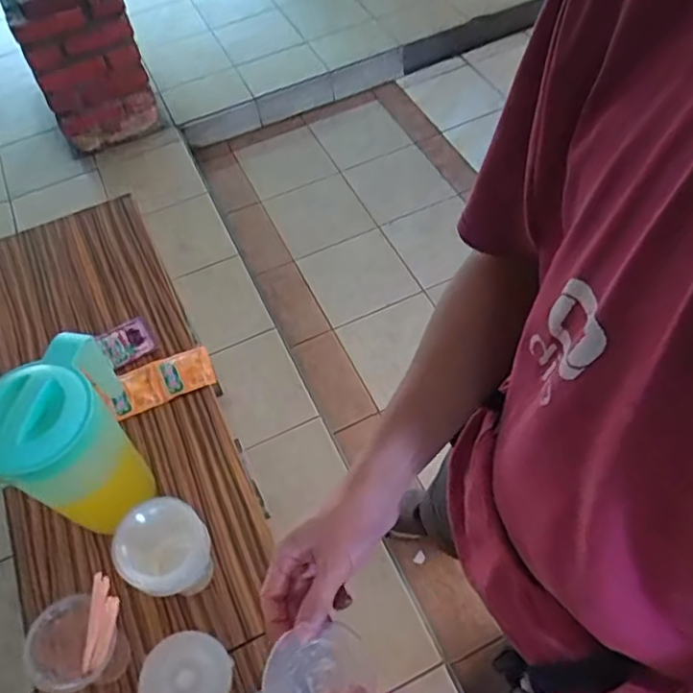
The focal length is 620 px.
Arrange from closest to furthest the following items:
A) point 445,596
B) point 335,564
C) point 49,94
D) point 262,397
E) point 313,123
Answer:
point 335,564 → point 445,596 → point 262,397 → point 49,94 → point 313,123

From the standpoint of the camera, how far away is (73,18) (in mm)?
1896

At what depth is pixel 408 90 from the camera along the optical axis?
7.897 feet

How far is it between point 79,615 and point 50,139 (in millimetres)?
1927

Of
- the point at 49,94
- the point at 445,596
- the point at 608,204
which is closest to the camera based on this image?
the point at 608,204

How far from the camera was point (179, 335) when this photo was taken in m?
1.018

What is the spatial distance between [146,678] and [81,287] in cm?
69.2

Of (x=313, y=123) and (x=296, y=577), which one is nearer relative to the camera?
(x=296, y=577)

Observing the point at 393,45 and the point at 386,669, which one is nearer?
the point at 386,669

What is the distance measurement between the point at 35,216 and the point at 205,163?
0.591m

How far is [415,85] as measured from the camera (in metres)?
2.426

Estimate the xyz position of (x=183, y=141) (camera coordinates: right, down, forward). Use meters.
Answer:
(-0.572, -0.720, 2.172)

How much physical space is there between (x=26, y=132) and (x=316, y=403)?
1555 mm

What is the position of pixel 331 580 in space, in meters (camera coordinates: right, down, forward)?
(-0.012, 0.191, 0.504)

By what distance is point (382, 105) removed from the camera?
2.373 metres

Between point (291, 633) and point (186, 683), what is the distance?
0.769ft

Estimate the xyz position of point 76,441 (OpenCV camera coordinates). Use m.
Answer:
(-0.262, 0.092, 0.599)

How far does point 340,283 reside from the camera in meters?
1.860

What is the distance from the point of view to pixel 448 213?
78.90 inches

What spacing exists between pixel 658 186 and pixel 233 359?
1.398m

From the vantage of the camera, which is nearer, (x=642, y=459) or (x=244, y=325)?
(x=642, y=459)

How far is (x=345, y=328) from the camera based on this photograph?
1761 millimetres

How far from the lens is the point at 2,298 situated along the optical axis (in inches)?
42.23
